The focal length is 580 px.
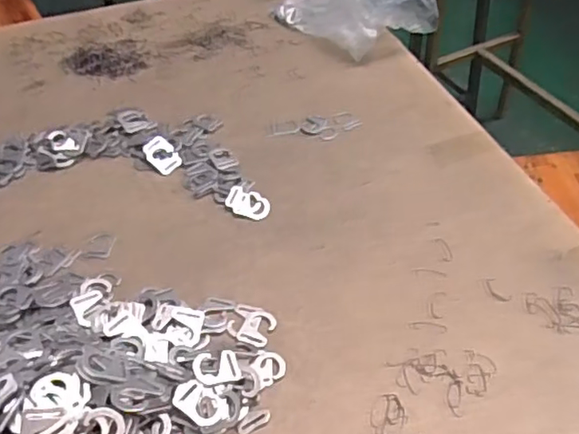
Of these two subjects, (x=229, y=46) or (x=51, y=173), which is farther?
(x=229, y=46)

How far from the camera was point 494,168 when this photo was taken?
2.518 feet

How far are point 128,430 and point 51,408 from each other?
0.066 meters

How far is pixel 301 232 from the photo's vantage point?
2.392ft

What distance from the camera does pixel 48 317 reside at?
641mm

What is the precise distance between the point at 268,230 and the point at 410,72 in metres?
0.409

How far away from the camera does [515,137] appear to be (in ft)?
6.773

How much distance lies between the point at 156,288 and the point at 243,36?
58.1cm

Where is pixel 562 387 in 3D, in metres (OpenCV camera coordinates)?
(0.273, 0.170, 0.554)

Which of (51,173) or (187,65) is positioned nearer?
(51,173)

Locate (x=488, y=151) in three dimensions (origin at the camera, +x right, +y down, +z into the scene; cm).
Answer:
(27.6, -9.1, 79.6)

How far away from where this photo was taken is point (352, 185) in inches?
30.33

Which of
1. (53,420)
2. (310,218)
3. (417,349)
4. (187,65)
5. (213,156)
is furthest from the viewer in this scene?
(187,65)

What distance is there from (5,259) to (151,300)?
20.1 centimetres

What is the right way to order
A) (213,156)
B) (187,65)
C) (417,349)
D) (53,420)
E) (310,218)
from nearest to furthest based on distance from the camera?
(53,420) < (417,349) < (310,218) < (213,156) < (187,65)

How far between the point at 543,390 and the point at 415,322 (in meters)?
0.146

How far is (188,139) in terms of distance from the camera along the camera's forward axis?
2.856ft

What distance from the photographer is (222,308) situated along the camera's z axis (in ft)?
2.151

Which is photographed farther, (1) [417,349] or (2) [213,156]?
(2) [213,156]

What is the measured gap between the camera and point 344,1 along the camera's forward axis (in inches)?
40.58

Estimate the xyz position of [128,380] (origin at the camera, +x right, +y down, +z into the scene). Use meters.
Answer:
(-0.146, 0.149, 0.526)

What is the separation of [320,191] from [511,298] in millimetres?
279

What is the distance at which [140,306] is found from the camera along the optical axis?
2.141 ft
